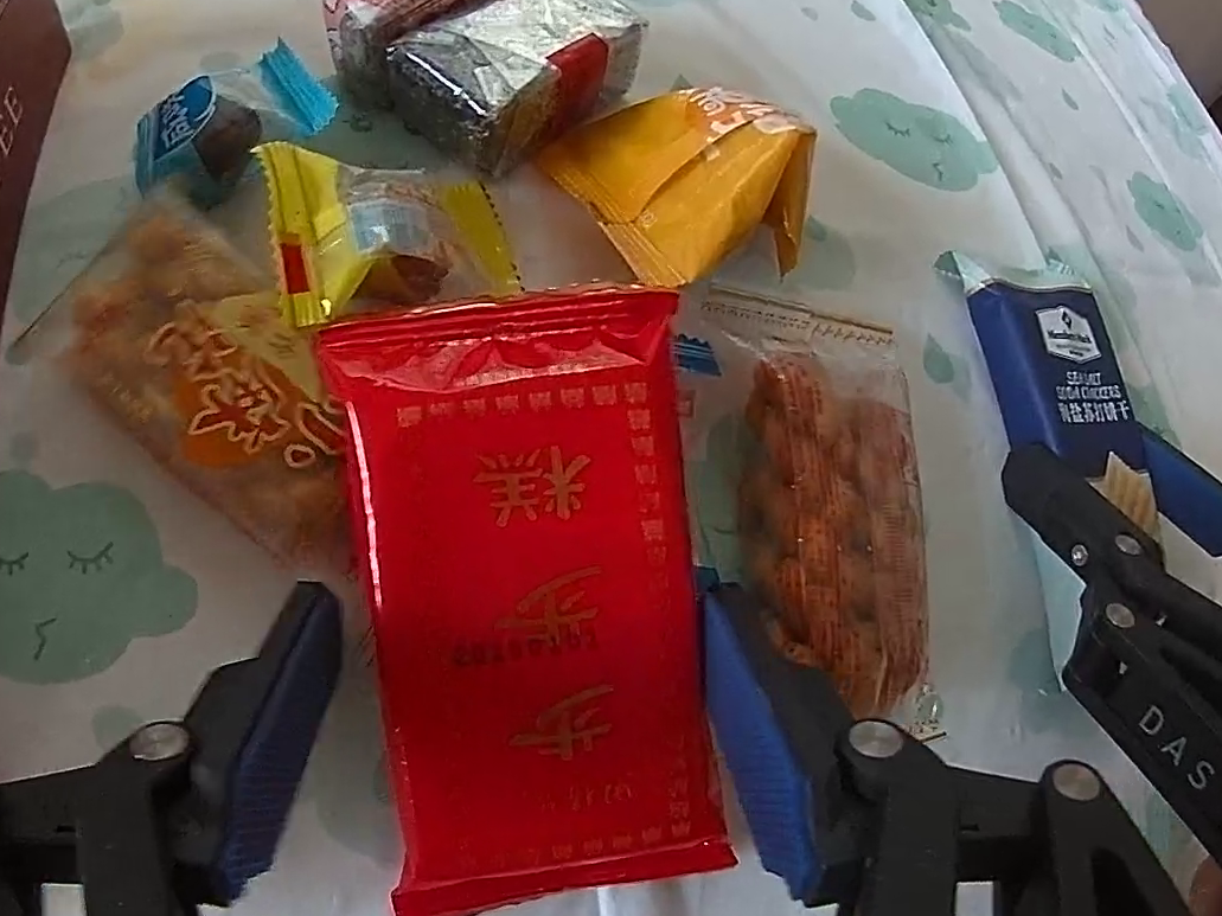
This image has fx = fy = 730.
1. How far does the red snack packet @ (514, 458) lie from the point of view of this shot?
11.3 centimetres.
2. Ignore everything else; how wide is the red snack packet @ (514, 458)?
5.0 centimetres.
